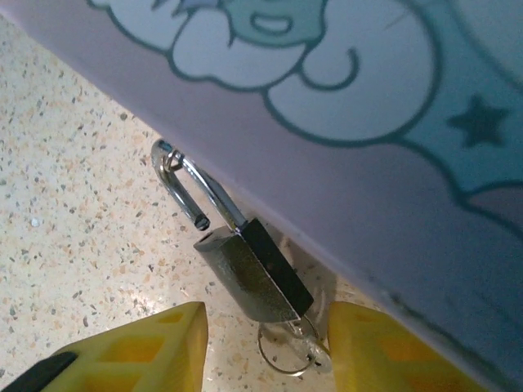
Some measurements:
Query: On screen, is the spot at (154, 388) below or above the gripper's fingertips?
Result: below
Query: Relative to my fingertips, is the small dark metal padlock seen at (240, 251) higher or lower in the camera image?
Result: higher
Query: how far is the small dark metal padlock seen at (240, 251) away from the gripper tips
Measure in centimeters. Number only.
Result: 2.3
